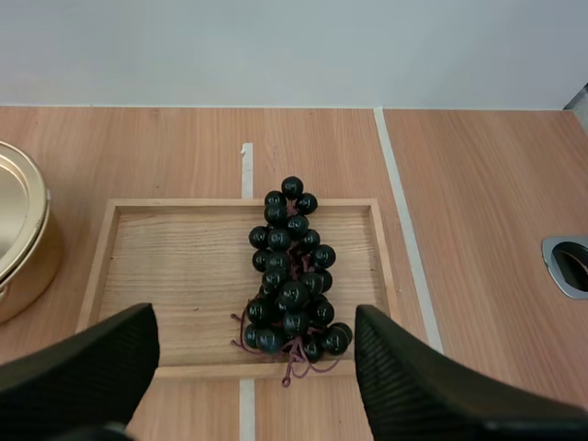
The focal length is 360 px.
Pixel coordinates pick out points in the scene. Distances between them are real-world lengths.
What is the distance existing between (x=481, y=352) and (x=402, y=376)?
0.288m

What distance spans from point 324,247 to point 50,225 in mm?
236

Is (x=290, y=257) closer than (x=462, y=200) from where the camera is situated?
Yes

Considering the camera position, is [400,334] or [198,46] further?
[198,46]

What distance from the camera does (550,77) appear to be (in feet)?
1.420

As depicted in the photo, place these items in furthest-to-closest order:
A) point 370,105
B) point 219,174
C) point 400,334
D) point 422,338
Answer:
point 370,105
point 219,174
point 422,338
point 400,334

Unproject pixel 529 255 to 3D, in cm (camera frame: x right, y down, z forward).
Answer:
(23.9, 3.4, 36.4)

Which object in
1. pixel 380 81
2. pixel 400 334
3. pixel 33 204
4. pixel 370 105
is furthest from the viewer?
pixel 370 105

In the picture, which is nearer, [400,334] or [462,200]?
[400,334]

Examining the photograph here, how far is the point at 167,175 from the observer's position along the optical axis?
0.386 meters

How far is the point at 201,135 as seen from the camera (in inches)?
16.43

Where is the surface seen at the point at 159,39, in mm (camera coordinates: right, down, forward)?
(-139, -185, 358)

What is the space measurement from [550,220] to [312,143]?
0.277m

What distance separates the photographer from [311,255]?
1.004 ft

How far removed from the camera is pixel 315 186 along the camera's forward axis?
0.391m

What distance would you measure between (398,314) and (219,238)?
0.177 meters

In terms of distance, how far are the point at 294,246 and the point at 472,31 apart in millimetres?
295

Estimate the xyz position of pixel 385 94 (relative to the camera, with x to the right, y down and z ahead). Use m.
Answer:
(0.109, -0.159, 0.440)

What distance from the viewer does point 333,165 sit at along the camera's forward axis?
1.336 feet

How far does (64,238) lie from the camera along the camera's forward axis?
0.342 meters

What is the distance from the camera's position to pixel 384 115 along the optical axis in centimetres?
45.3

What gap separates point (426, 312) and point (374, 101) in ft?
0.872

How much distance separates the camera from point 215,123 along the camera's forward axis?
42.8cm
